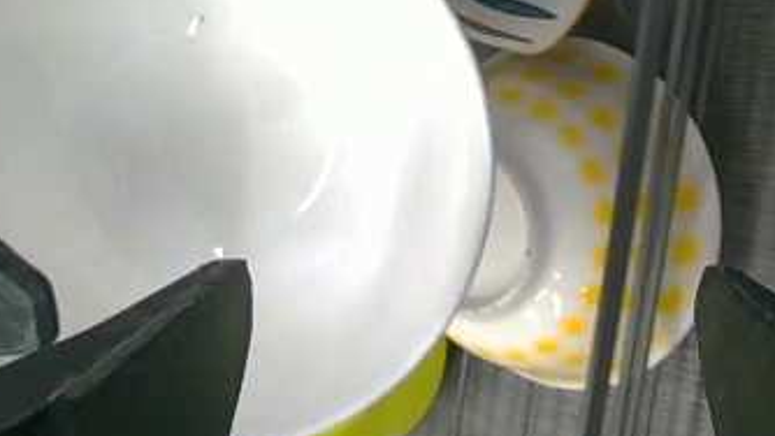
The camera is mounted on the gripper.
Prompt: How far the fingers are from the yellow-green bowl at <377, 434>, in millimeters? Just the number.
Response: 231

